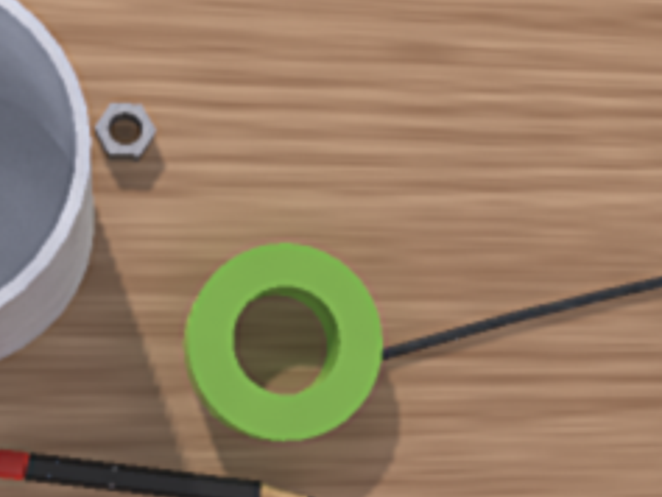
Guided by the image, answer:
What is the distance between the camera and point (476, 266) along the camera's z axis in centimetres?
34.9

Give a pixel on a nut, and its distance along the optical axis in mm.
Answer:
(132, 115), 327 mm

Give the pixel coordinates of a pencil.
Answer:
(141, 481)

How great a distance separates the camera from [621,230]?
36.2 cm

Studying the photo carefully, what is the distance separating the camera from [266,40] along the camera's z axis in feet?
1.141

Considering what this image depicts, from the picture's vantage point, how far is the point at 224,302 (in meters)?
0.310

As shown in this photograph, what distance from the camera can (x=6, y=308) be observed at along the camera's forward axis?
0.787 ft

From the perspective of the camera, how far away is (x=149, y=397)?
319 millimetres

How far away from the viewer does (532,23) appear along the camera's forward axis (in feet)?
1.211

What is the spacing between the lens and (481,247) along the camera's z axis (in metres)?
0.350
